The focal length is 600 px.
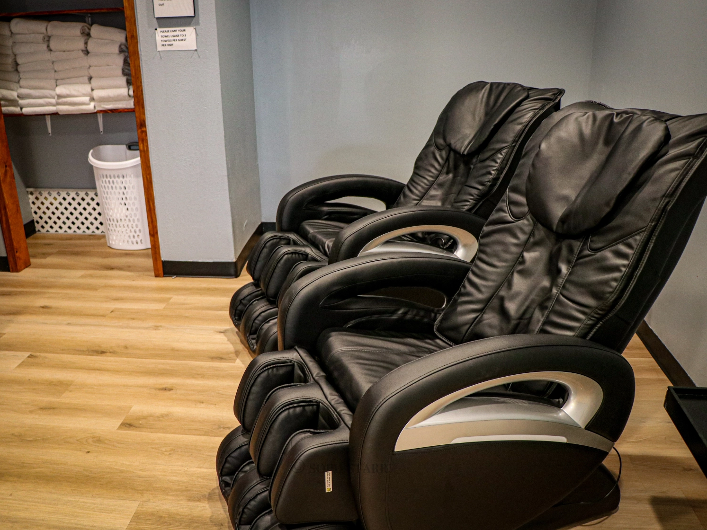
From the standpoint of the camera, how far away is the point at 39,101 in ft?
10.7

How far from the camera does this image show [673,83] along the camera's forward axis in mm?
2178

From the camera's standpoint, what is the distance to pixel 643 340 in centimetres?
242

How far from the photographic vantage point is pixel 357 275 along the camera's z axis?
1583 mm

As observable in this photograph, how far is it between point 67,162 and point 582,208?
10.9 feet

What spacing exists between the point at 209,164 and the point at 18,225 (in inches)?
45.7

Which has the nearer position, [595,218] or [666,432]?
[595,218]

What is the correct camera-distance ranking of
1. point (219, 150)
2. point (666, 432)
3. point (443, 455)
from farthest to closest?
point (219, 150) > point (666, 432) > point (443, 455)

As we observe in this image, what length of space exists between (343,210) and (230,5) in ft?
3.81

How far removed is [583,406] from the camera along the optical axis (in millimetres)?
1244

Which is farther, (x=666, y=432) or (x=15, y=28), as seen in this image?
(x=15, y=28)

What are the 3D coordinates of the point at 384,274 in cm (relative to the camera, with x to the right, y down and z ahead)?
(8, 2, 161)

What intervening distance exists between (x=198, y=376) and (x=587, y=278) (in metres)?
1.44

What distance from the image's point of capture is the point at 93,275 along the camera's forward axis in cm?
312

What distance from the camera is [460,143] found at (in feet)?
7.39

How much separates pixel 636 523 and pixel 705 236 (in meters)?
0.98

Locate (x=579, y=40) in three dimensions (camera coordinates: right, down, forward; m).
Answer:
(1.18, -1.17, 3.16)

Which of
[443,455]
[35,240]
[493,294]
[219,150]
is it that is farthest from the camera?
[35,240]

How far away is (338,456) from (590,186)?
2.57 feet

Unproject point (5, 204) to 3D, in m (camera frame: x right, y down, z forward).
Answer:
(-1.79, -0.31, 3.04)

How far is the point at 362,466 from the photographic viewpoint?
108cm

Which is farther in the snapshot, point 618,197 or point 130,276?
point 130,276

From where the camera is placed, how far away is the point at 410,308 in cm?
170
